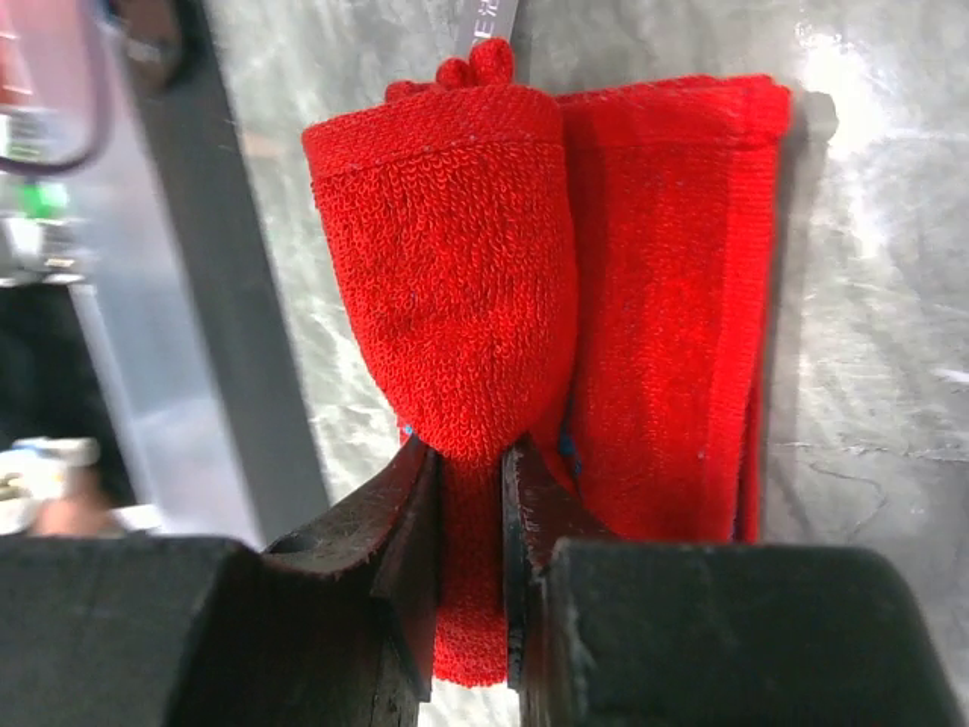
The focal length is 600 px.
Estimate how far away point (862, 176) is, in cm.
9.5
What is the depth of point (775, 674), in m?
0.029
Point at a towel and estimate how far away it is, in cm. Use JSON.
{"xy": [465, 193], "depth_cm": 10.3}
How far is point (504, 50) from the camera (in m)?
0.113
